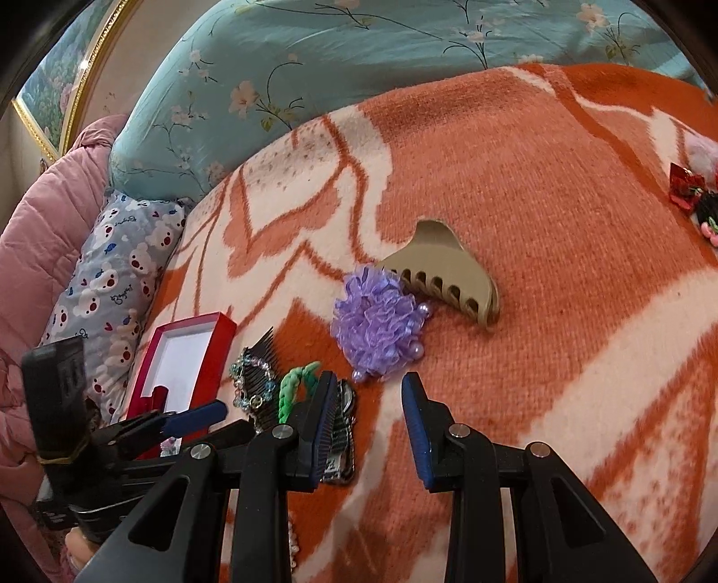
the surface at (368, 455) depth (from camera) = 15.9 centimetres.
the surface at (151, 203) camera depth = 48.5 centimetres.
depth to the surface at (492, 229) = 18.4 centimetres.
